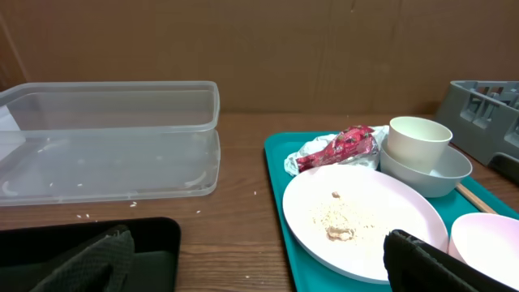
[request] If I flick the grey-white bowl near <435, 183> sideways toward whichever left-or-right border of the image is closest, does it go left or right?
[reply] right
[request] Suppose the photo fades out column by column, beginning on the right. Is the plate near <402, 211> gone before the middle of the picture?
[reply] yes
